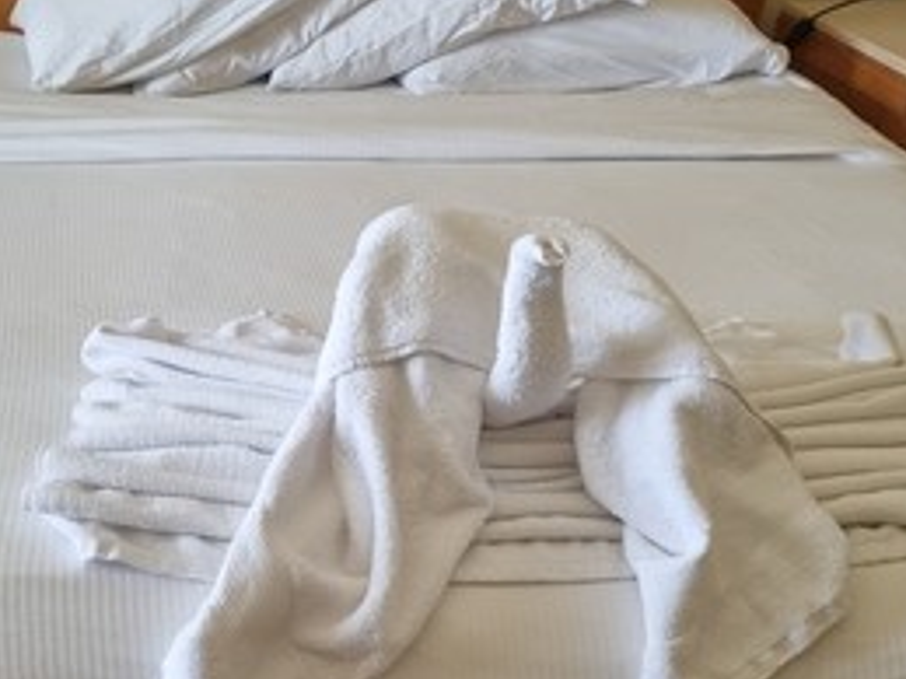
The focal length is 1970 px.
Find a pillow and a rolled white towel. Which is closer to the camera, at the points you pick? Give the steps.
Pillow: pixel (613, 47), depth ≈ 217.0 cm
Rolled white towel: pixel (529, 337), depth ≈ 121.9 cm
Comparison: 121.9 < 217.0
Closer to the camera: rolled white towel
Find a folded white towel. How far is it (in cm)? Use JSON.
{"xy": [554, 449], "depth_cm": 127.6}
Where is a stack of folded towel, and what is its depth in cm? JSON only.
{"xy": [550, 470], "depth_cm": 127.2}
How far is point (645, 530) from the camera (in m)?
1.22
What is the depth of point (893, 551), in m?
1.24
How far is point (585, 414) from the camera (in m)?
1.26
